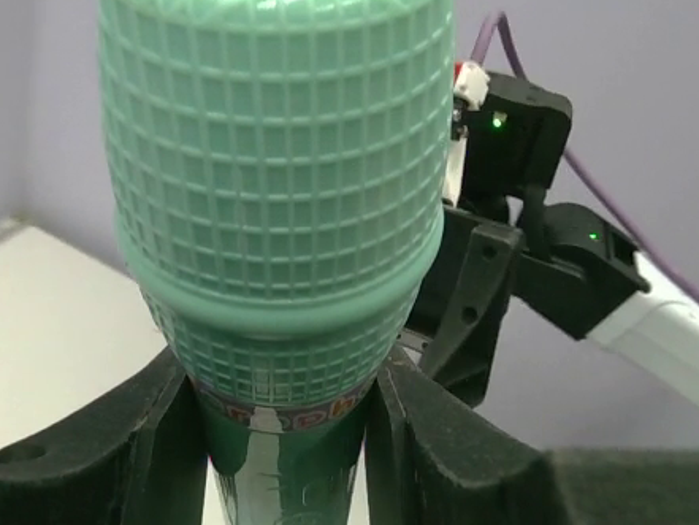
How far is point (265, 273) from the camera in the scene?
0.237ft

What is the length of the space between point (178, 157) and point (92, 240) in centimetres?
96.5

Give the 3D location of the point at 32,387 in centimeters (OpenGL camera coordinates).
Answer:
(-37.9, -15.0, -71.9)

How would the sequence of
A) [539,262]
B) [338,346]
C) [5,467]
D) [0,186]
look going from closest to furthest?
[5,467] < [338,346] < [539,262] < [0,186]

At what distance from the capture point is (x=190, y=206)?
0.07 meters

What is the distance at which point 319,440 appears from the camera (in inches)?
4.40

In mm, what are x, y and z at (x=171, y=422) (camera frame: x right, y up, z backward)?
(-27, -24, -92)

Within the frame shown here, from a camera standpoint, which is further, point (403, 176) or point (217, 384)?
point (217, 384)

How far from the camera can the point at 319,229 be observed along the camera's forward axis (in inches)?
2.72

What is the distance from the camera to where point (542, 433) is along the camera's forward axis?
901 mm

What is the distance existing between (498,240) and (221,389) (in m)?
0.23

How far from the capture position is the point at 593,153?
2.277ft

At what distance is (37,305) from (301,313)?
852mm

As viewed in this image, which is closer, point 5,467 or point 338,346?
point 5,467

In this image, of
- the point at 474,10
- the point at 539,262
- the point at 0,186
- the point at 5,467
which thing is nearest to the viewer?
the point at 5,467

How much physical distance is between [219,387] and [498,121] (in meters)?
0.30

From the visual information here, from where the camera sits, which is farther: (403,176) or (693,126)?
(693,126)

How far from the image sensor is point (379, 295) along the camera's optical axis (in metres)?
0.08

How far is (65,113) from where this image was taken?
2.797 ft

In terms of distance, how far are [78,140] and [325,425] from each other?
877 millimetres

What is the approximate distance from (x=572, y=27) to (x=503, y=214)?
1.079 feet

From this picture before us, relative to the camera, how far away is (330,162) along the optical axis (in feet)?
0.21

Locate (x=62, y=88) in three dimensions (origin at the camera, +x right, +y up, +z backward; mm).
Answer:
(-397, 241, -833)
